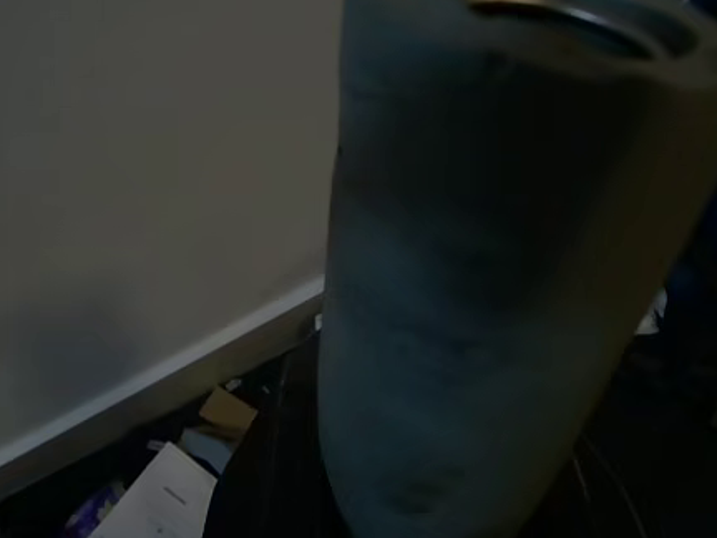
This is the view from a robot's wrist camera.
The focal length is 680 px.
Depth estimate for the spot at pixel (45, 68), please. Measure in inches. Somewhere near 14 in.
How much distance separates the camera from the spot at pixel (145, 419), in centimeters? The spot at pixel (145, 419) sits about 66 cm away.
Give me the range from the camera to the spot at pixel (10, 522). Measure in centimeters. Somewhere near 65 cm.
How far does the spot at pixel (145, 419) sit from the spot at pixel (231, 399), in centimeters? Approximately 9 cm.
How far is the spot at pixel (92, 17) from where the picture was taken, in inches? Roughly 13 in from the viewpoint.
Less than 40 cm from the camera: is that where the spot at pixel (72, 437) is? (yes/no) no
